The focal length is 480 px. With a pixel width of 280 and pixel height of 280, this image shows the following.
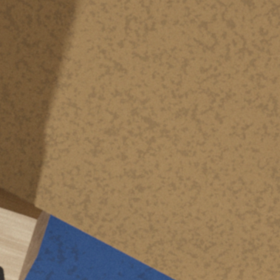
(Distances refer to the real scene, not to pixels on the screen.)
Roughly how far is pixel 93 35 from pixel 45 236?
0.09 metres

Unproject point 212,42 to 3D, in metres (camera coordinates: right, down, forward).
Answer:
(0.017, -0.022, 0.109)

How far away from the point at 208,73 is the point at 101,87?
0.03 metres

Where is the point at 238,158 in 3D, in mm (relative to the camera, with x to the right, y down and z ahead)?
(24, 5, 116)

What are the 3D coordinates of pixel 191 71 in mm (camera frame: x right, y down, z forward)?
(12, -16, 111)

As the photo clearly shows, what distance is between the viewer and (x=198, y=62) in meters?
0.11

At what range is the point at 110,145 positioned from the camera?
117mm

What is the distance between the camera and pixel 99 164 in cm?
11.8

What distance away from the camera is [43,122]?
0.12 m

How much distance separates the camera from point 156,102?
113 mm

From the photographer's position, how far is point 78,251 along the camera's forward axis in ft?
0.56

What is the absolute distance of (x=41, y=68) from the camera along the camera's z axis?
11.3 cm

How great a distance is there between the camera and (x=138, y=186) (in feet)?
0.39

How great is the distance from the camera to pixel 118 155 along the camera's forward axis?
0.12 m
